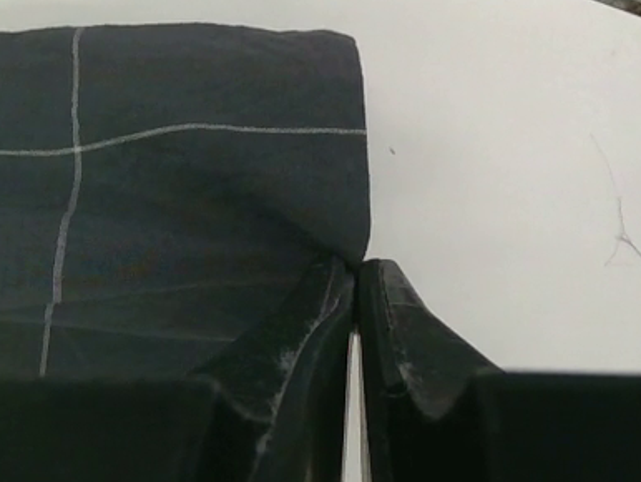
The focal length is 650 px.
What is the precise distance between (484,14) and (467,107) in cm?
4.5

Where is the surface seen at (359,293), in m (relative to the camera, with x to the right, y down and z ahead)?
(0.008, 0.011, 0.133)

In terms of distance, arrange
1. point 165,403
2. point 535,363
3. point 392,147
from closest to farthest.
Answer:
point 165,403 → point 392,147 → point 535,363

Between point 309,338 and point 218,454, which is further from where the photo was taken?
point 309,338

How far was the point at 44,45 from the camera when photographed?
0.19m

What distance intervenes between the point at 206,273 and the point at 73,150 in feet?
0.17

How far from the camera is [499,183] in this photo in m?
0.30

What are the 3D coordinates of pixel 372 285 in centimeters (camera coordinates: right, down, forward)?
(1.0, 0.8, 12.1)

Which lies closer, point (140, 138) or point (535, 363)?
point (140, 138)

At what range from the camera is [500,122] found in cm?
30.2

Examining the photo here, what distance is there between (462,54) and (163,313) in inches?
7.17

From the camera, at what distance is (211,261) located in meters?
0.19

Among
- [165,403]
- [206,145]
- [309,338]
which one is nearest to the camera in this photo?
[165,403]

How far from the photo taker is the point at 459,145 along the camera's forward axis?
0.29 metres

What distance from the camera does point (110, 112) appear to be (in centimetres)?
18.9

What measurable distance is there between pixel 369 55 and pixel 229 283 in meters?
0.13

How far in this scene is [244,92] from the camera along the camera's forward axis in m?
0.18

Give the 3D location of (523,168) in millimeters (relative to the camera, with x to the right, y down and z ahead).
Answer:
(99, -34, 309)

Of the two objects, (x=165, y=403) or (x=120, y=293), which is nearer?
(x=165, y=403)

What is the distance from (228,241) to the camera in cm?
18.7

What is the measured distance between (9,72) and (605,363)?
12.00 inches

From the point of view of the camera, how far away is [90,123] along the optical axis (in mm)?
191

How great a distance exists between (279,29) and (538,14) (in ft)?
0.45
